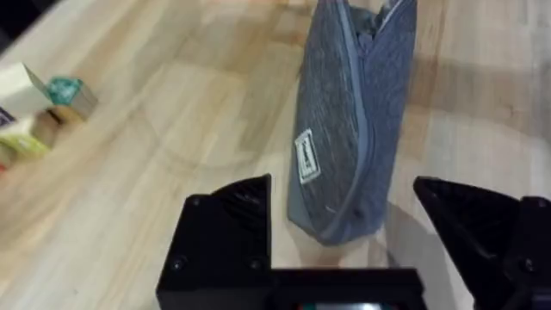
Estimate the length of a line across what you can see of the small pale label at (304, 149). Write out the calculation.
True size ~ 3.8 cm
Endpoints: (301, 133), (311, 180)
Size in the image = sqrt((311 - 301)**2 + (180 - 133)**2) = 48 px
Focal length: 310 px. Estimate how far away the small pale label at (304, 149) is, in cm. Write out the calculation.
Distance from the camera = focal length * true size / size in the image = 310 * 3.8 / 48 = 24.5 cm
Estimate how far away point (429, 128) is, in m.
0.296
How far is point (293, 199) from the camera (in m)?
0.250
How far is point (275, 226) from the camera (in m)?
0.252
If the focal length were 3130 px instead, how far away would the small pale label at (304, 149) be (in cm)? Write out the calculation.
Distance from the camera = focal length * true size / size in the image = 3130 * 3.8 / 48 = 247.8 cm
